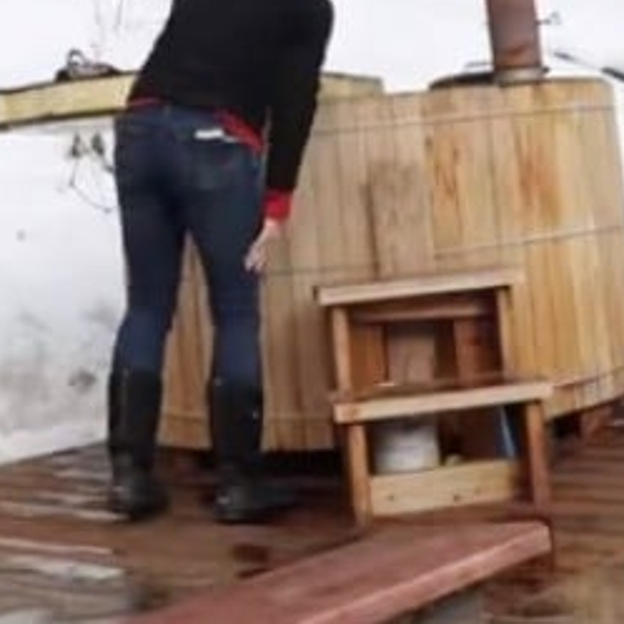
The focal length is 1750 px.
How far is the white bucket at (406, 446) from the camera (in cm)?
396.5
